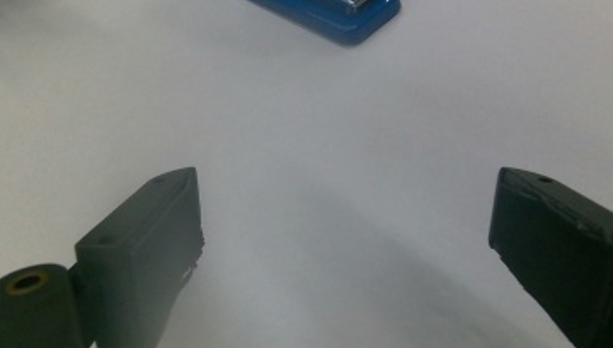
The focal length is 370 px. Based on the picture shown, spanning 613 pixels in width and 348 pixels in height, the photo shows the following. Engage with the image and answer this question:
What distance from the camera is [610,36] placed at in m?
0.178

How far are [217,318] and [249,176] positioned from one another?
61 millimetres

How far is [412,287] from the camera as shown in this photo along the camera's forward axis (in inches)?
5.29

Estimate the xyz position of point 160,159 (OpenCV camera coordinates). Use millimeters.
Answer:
(-72, -7, 183)

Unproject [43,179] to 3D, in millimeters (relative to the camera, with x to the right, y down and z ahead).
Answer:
(-133, 3, 187)

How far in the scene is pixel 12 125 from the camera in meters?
0.211

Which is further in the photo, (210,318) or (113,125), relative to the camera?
(113,125)

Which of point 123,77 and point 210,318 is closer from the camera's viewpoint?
point 210,318

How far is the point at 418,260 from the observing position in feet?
0.456

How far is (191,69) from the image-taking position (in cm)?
21.3

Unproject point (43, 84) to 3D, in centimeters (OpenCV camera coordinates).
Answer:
(-16.2, -5.5, 22.6)

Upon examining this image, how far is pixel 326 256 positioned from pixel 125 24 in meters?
0.211

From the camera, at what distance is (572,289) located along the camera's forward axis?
0.235 feet

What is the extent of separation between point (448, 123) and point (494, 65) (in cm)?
4.4

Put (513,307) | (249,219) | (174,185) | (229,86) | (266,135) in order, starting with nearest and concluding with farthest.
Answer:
(174,185), (513,307), (249,219), (266,135), (229,86)

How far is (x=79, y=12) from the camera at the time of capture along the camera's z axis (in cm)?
26.1

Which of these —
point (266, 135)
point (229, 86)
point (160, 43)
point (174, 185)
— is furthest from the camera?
point (160, 43)

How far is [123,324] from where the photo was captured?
0.224 ft

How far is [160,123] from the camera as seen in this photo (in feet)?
0.639

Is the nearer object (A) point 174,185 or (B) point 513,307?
(A) point 174,185

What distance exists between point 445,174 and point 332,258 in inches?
2.32

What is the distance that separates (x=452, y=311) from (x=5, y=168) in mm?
225

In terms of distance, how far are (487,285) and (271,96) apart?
130 millimetres
